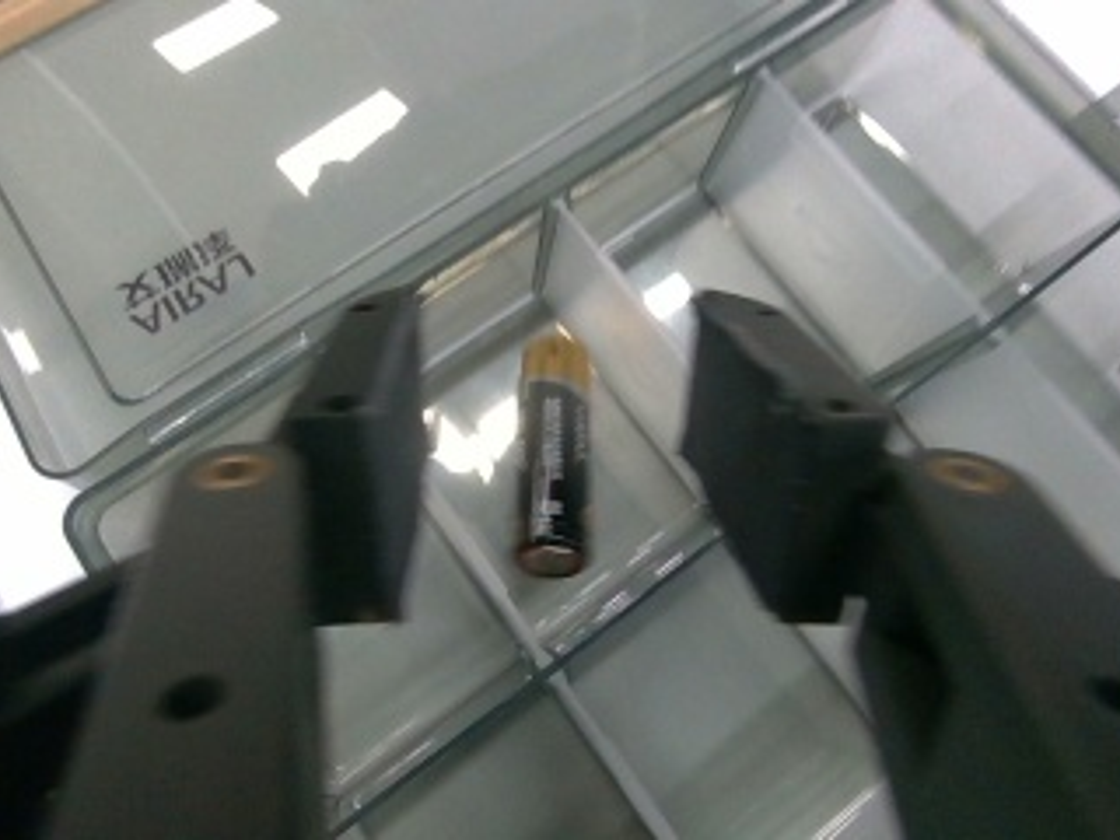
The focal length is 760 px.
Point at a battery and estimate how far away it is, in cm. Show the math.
Location: (554, 463)
Edge pixels: (551, 576), (556, 331)
Size in pixels = sqrt((556 - 551)^2 + (576 - 331)^2) = 245 px
Physical size: about 4.9 cm
Depth = focal length * physical size / size in pixels = 760 * 4.9 / 245 = 15.2 cm
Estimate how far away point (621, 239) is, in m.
0.176
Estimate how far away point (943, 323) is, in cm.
14.0
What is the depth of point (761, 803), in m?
0.148
